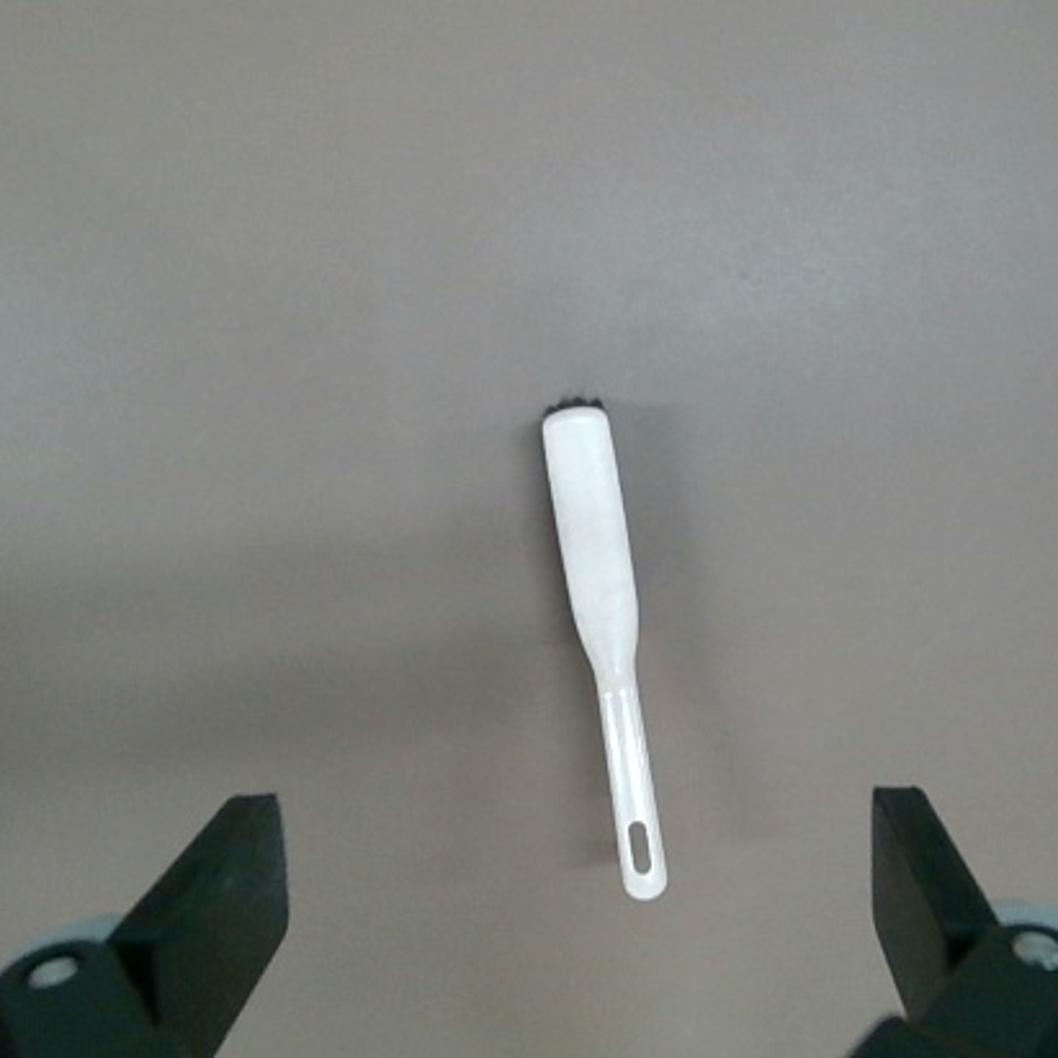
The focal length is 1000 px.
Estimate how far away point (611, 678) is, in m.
0.59
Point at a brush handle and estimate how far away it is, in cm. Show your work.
Position in the image: (619, 704)
Edge pixels: (614, 690), (648, 896)
Size in the image = sqrt((648 - 614)^2 + (896 - 690)^2) = 209 px
Actual size ≈ 11.5 cm
Distance = focal length * actual size / size in the image = 1000 * 11.5 / 209 = 55.0 cm
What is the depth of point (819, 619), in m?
0.63
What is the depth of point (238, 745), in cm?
61.9
